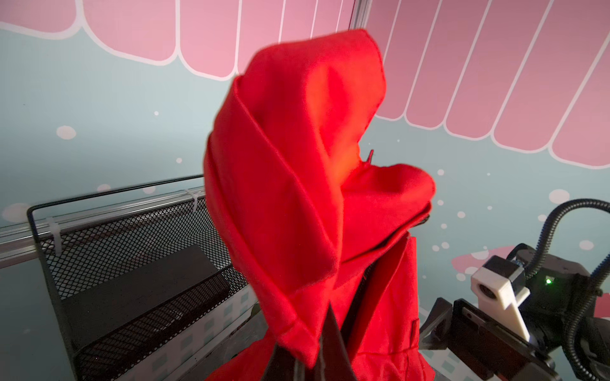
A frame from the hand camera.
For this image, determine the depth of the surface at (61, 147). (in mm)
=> 259 mm
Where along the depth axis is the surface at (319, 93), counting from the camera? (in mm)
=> 67 mm
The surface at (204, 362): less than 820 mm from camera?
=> Yes
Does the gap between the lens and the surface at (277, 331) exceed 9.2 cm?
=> No
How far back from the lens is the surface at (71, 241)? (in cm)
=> 25.9 cm
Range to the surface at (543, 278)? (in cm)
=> 24.2 cm
